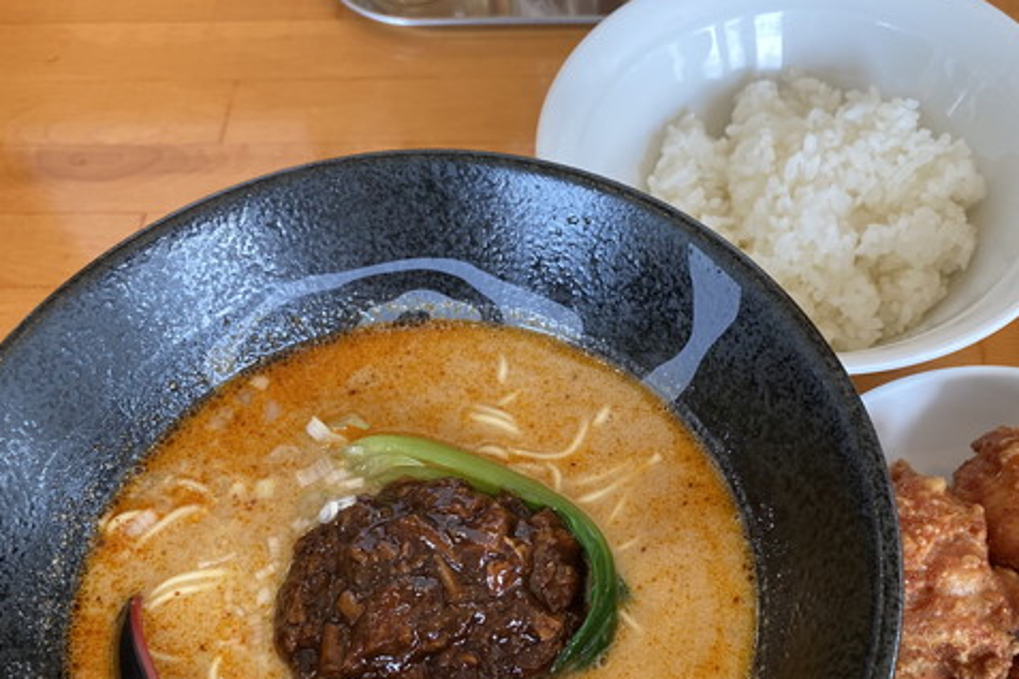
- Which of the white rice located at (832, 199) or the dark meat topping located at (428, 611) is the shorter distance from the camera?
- the dark meat topping
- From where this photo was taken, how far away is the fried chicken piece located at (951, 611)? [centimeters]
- 40.2cm
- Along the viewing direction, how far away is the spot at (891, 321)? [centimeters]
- 48.4cm
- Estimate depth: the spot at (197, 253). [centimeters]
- 41.2cm
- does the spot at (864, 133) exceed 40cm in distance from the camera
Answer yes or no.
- yes
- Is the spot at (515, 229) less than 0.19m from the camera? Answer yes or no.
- no
